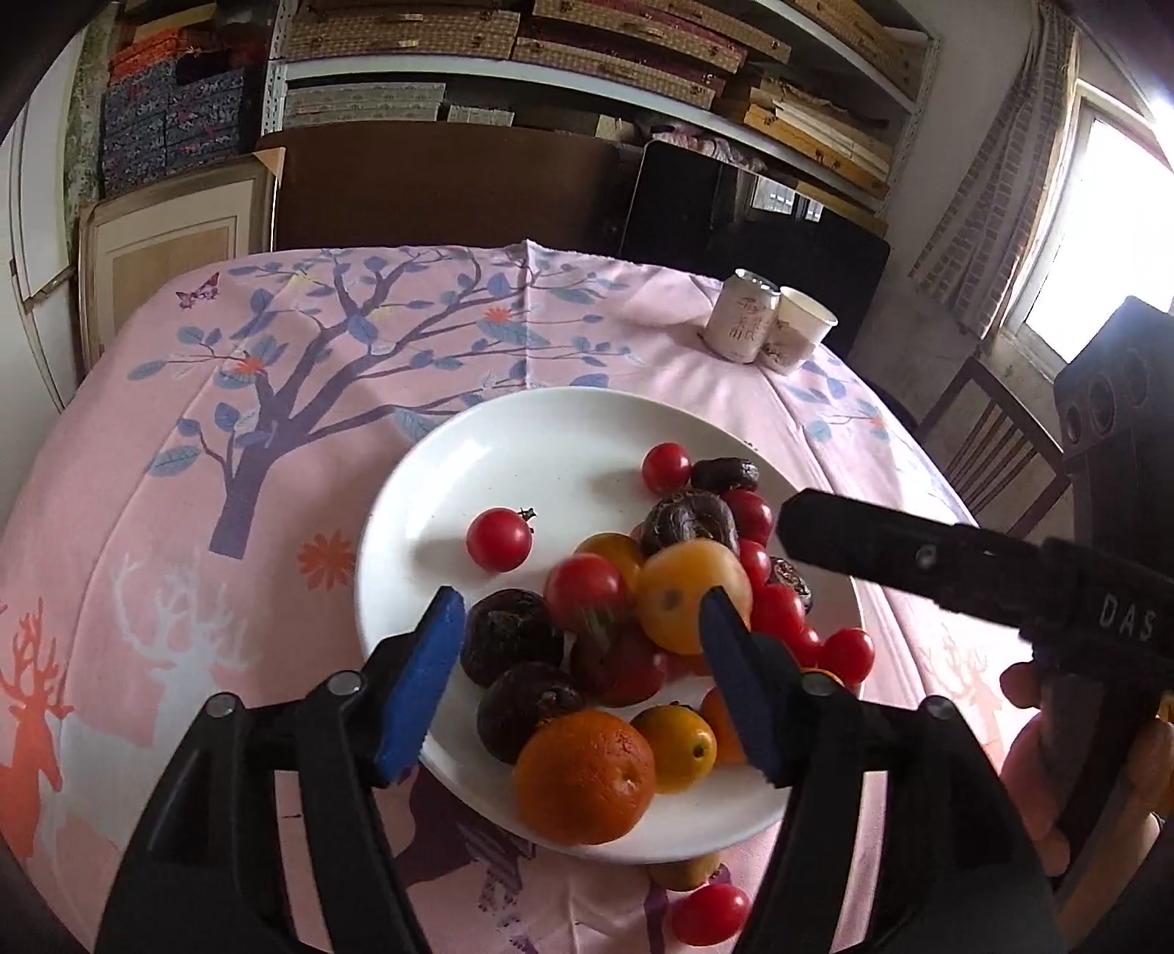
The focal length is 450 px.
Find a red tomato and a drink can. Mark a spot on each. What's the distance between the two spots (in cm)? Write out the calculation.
Red tomato: at (666, 468), depth ~ 25.9 cm
Drink can: at (739, 323), depth ~ 42.5 cm
Offset in the image plane ~ 19.4 cm
Depth offset = 42.5 - 25.9 = 16.6 cm
Total distance = sqrt(offset in the image plane**2 + depth offset**2) = sqrt(19.4**2 + 16.6**2) = 25.5 cm
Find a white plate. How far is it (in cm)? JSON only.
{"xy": [560, 452], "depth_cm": 26.9}
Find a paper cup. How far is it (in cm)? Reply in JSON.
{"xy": [800, 323], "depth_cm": 41.9}
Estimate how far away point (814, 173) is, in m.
1.03
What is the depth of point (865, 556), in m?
0.09
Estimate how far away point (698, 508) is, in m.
0.20
